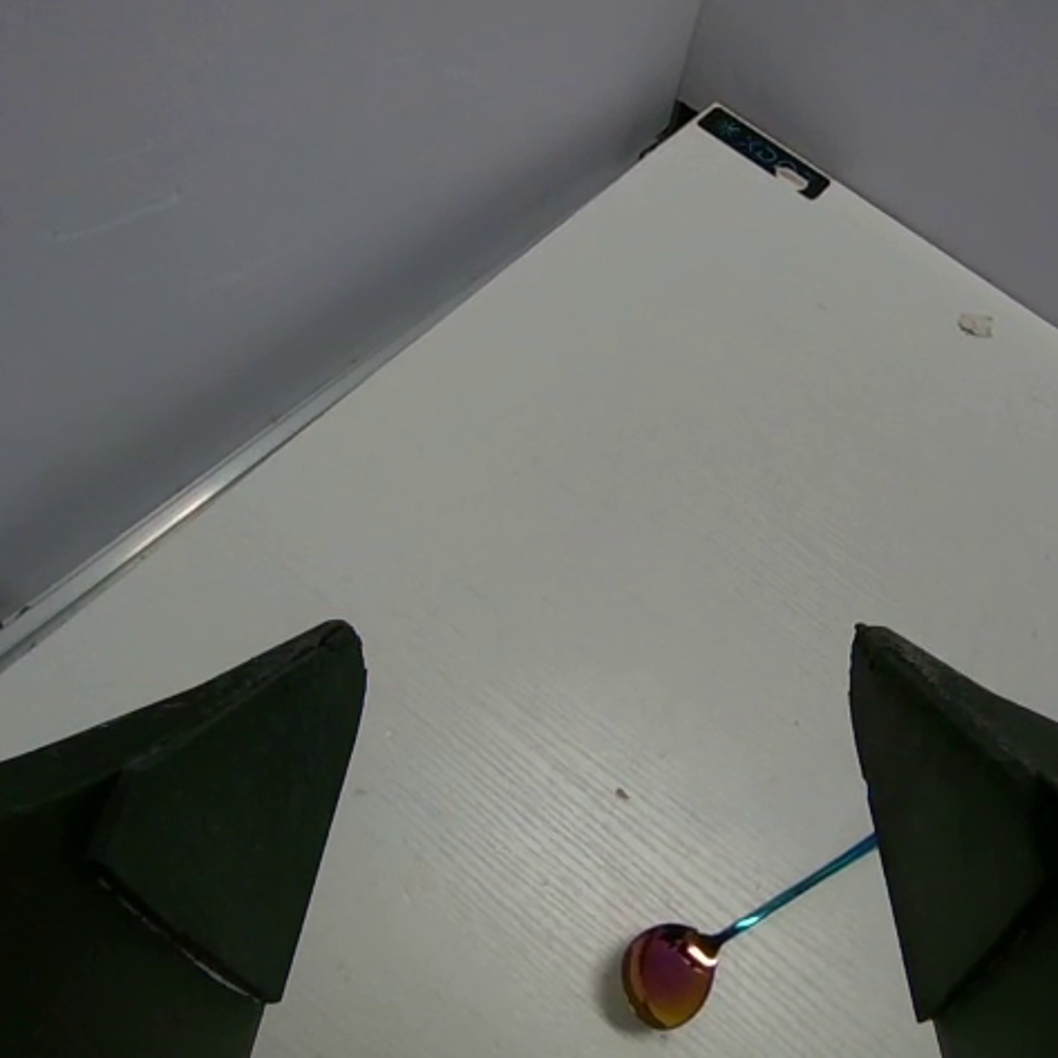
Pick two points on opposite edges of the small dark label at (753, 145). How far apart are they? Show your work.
Physical span ≈ 11.1 cm
Endpoints: (707, 114), (822, 191)
Span in pixels = √((822 - 707)² + (191 - 114)²) = 138 px
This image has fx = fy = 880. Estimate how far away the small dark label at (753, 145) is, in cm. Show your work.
Distance = focal length × physical span / span in pixels = 880 × 11.1 / 138 = 70.8 cm
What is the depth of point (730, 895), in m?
0.409
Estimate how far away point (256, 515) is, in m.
0.446
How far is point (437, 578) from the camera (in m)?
0.452
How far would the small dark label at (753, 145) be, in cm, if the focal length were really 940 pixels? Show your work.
Distance = focal length × physical span / span in pixels = 940 × 11.1 / 138 = 75.6 cm
